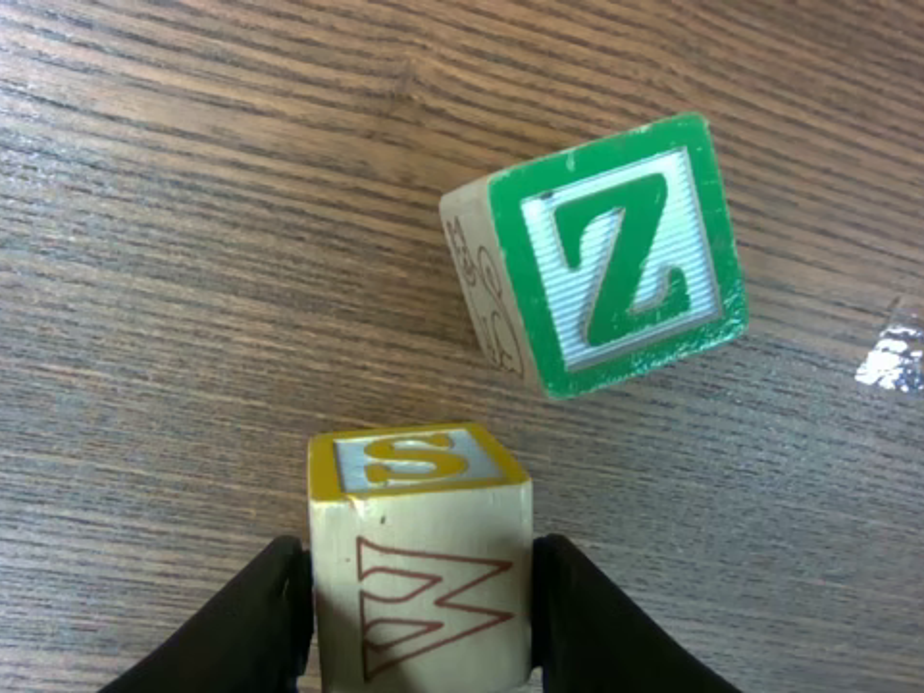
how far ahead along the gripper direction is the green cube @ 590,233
0.2 inches
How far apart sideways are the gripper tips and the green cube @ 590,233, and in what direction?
Right by 0.8 inches
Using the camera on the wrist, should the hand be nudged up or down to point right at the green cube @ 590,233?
Up
